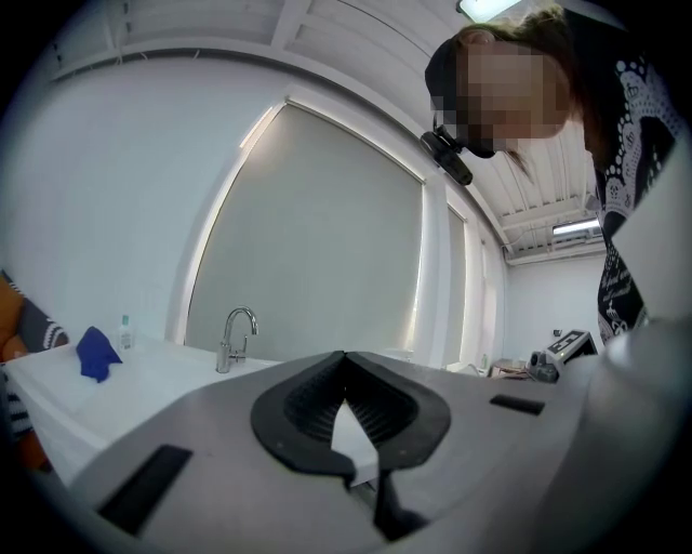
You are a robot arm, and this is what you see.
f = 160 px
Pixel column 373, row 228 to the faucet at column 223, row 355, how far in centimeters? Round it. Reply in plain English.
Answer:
Approximately 116cm.
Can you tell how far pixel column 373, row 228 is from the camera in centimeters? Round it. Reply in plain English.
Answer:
Looks like 119cm.
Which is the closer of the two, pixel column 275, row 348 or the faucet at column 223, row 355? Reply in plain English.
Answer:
I'd say the faucet at column 223, row 355.
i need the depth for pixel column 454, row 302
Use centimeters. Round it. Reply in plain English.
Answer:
Looks like 169cm.
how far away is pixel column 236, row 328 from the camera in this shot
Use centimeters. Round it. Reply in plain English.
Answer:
70cm from the camera.
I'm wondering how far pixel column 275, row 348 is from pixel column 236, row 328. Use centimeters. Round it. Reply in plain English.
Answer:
That's roughly 23cm.
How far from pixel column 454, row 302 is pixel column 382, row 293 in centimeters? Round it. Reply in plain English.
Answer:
I'd say 117cm.
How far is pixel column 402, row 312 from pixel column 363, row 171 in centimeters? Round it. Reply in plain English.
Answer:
Approximately 121cm.
